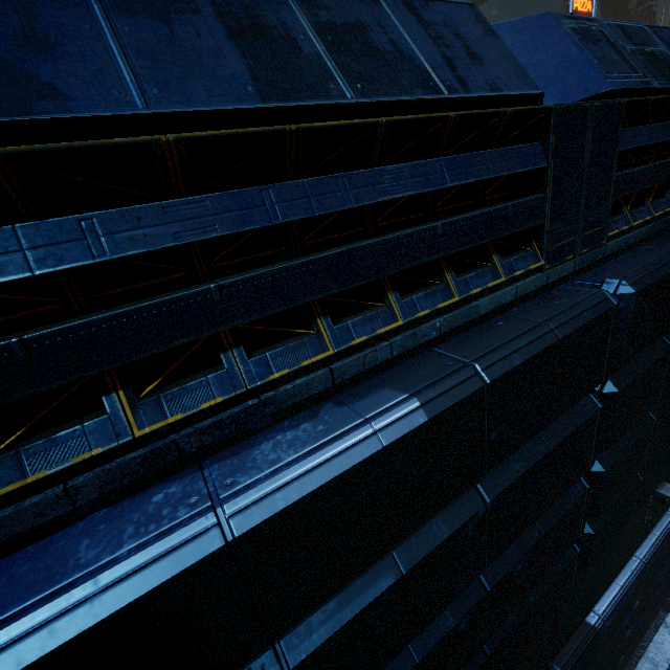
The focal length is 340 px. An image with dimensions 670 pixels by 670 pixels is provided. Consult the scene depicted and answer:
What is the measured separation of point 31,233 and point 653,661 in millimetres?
15532

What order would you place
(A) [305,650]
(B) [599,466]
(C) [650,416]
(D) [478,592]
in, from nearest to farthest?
(A) [305,650], (D) [478,592], (B) [599,466], (C) [650,416]

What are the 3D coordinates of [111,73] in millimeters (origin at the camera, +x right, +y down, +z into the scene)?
(-839, -980, 1257)

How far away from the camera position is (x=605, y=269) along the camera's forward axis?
9.96 ft

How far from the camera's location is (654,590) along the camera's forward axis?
7266mm

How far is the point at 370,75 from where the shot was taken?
1.76 m

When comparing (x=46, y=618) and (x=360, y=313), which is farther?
(x=360, y=313)

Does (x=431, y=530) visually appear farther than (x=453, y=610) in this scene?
No

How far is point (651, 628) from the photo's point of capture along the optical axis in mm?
9688

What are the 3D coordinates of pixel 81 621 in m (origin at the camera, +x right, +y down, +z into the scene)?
(-0.81, 0.92, 1.08)

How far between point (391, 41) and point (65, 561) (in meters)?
2.93

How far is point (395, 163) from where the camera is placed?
201 centimetres

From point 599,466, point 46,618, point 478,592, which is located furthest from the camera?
point 599,466

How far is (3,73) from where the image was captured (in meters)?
1.12

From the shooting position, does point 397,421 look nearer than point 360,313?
Yes

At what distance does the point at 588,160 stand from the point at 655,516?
23.8 feet

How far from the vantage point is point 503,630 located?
3086 mm

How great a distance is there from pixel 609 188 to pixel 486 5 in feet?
60.8

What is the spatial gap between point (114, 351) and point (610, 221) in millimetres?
4112

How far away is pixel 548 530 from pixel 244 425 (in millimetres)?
2974

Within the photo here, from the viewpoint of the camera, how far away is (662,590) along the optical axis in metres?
7.66

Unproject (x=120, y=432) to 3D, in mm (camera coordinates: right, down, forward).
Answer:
(-891, 407, 1395)

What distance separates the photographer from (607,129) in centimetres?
268
